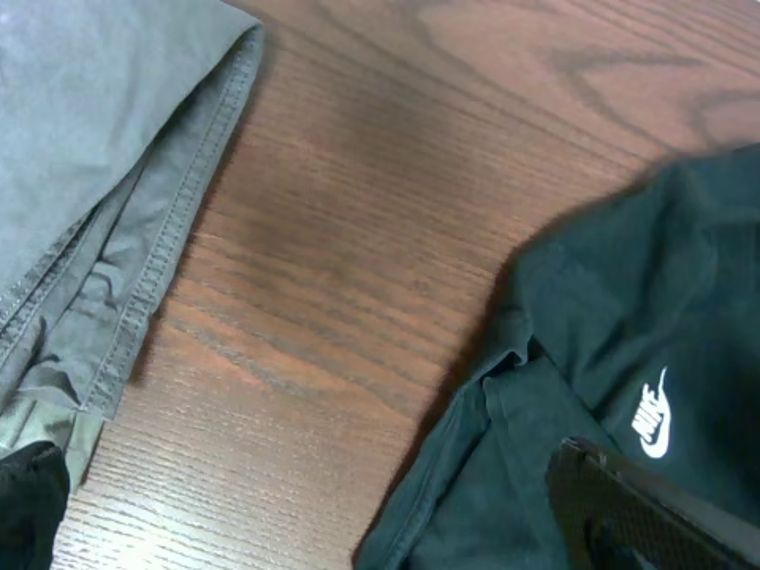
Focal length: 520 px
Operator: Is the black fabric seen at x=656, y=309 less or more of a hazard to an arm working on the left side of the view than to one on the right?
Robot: less
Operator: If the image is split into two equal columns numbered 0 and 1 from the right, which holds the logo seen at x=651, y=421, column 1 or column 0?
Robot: column 0
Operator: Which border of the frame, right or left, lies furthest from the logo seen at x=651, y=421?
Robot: left
